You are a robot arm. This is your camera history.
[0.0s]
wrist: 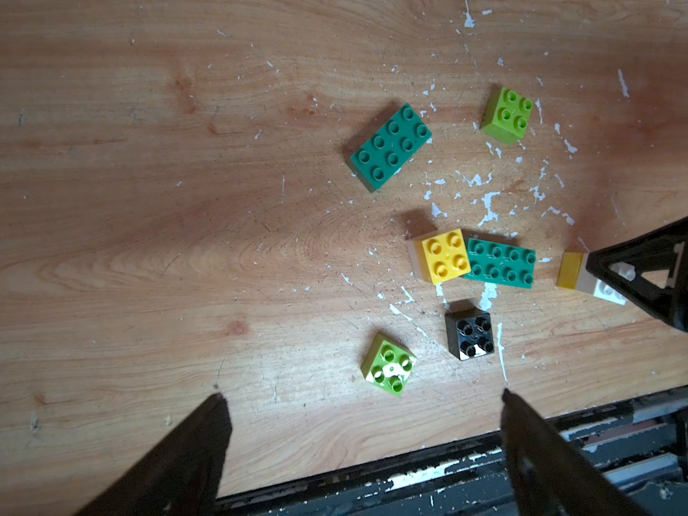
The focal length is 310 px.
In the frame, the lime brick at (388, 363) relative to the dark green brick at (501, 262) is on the left.
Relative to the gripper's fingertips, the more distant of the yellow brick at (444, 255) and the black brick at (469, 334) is the black brick.
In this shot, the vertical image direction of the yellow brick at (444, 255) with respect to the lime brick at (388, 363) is up.
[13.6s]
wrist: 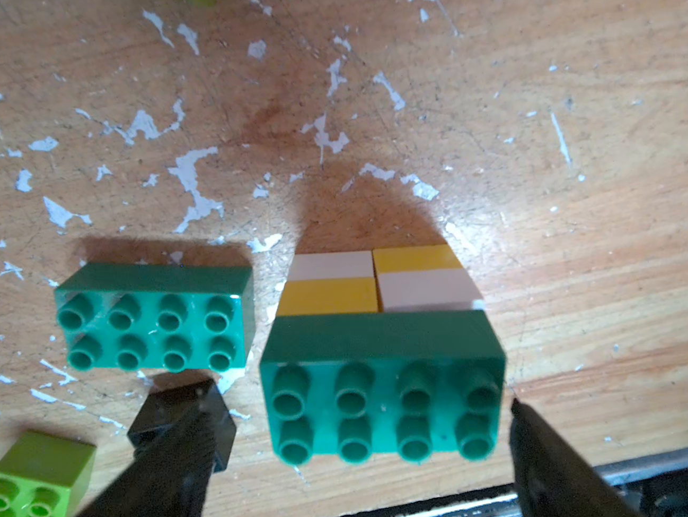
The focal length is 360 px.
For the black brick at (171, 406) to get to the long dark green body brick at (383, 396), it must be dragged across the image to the right.
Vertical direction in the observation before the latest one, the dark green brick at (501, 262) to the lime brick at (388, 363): down.
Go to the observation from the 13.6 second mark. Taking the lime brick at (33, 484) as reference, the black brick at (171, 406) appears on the right side in the photo.
